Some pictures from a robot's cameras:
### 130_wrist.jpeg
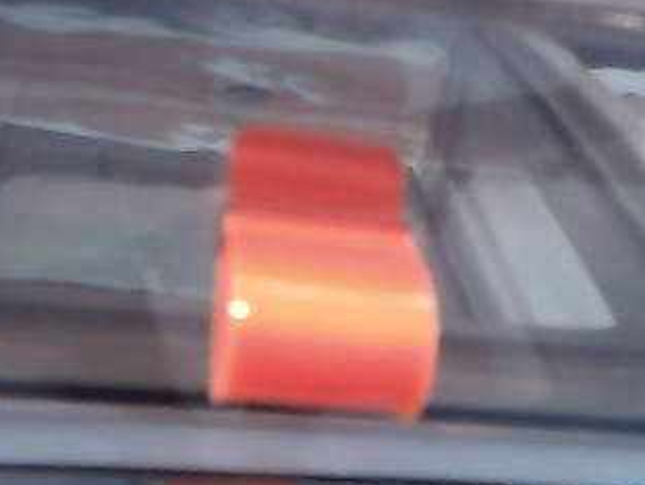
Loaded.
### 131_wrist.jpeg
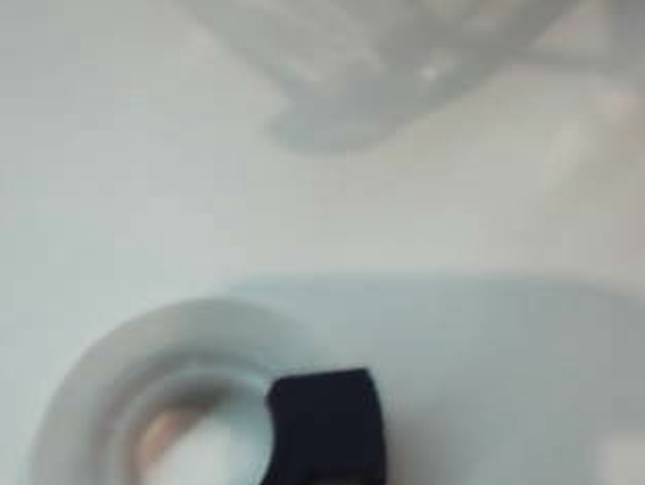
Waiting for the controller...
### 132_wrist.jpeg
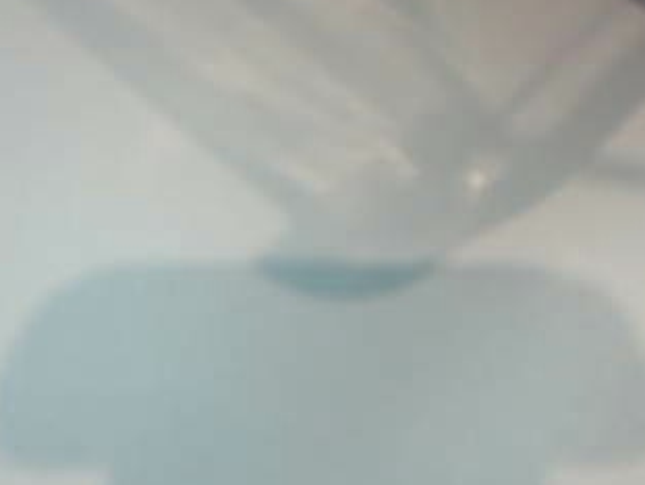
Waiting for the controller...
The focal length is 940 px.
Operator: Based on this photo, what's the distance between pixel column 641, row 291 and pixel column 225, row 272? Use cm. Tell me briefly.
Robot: About 5.7 centimeters apart.
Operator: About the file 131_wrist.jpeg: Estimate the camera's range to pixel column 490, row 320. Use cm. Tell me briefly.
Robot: 16.1 centimeters, roughly.
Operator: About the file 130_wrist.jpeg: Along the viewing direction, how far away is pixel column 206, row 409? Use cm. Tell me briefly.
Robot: 9.0 centimeters or so.
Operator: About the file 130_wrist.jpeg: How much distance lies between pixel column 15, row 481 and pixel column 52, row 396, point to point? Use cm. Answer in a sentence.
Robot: It comes to 1.5 centimeters.
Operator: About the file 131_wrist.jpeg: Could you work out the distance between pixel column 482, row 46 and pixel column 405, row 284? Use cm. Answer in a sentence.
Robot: That's roughly 5.4 centimeters.
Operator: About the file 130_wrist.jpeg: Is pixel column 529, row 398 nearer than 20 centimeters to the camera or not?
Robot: Yes
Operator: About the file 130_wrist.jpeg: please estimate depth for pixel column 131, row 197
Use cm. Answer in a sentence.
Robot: The depth is 8.0 centimeters.
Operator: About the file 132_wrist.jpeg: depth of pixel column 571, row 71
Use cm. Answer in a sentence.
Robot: It's roughly 14.5 centimeters from the lens.
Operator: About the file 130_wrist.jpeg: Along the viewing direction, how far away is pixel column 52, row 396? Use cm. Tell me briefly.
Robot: Around 8.8 centimeters.
